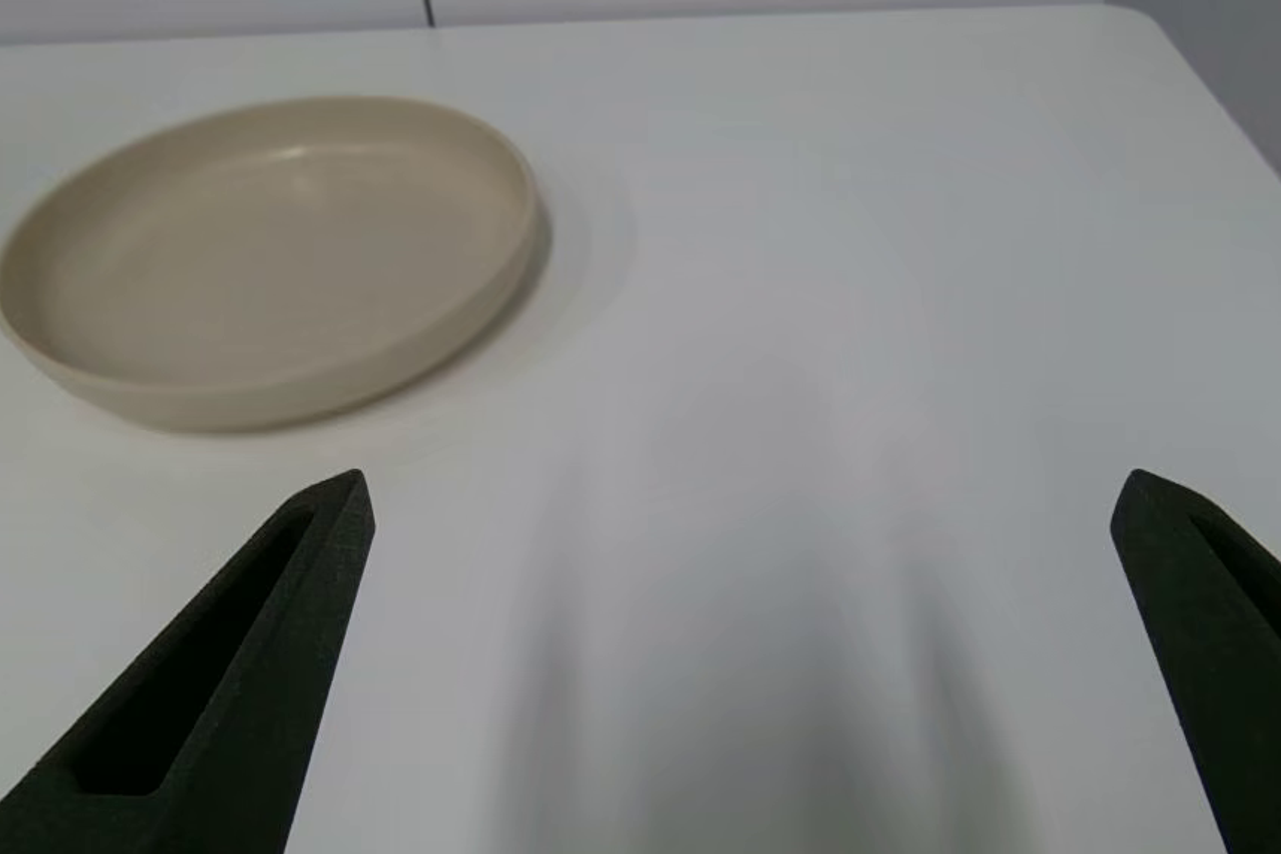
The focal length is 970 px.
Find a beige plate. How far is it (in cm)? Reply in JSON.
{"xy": [272, 259], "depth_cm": 41.1}
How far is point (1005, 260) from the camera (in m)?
0.40
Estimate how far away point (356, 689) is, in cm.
26.9
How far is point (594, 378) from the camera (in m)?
0.36
